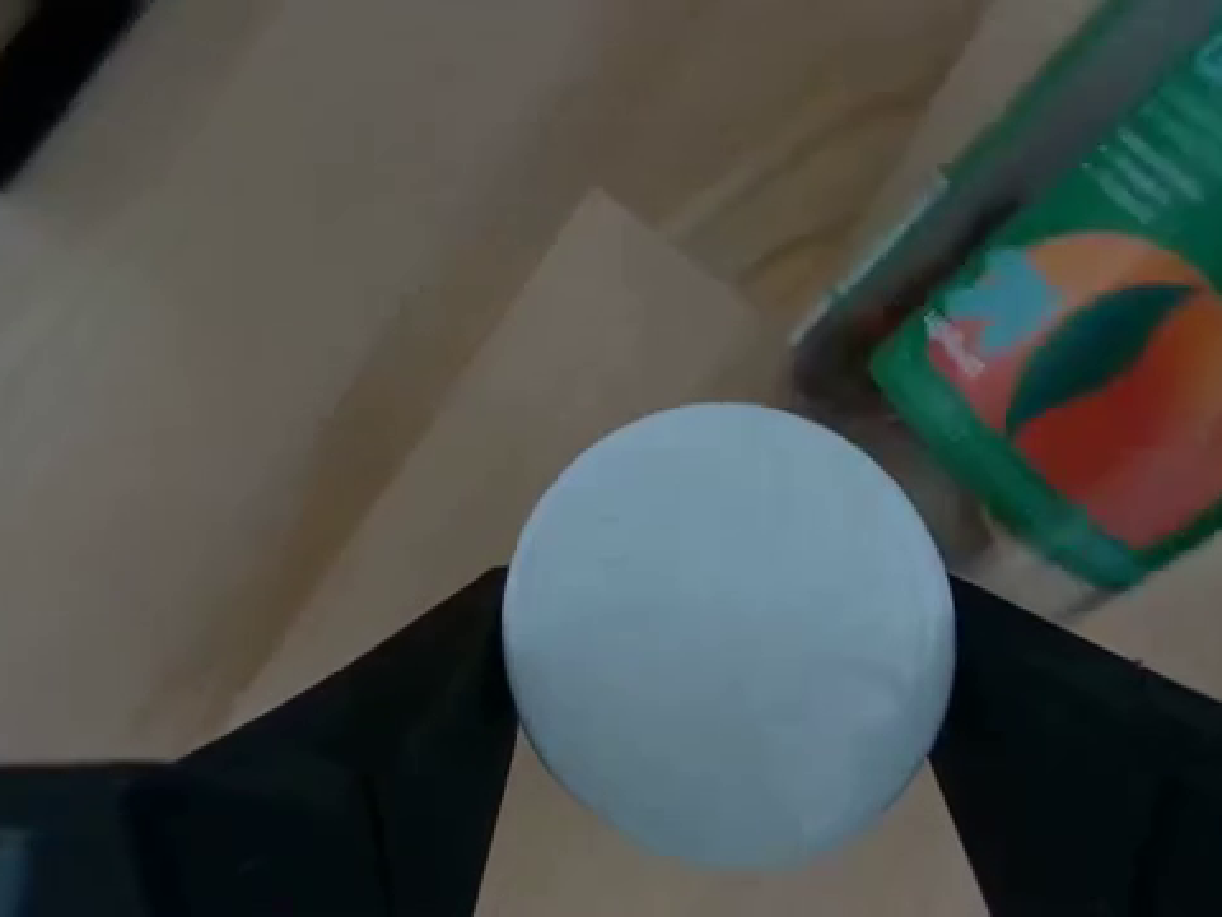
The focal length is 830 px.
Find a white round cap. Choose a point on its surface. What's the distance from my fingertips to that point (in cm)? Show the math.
Where the fingertips would meet: at (721, 610), depth ≈ 11.0 cm
White round cap: at (731, 625), depth ≈ 8.4 cm
Ahead = object depth − fingertip depth = 8.4 − 11.0 = -2.6 cm
Right of the fingertips ≈ -0.1 cm
Down from the fingertips ≈ -0.3 cm
Distance = √(ahead² + right² + down²) = √((-2.6)² + (-0.1)² + (-0.3)²) = 2.6 cm
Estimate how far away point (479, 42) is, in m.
0.145
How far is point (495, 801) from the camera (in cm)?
9.1
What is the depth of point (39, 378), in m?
0.128
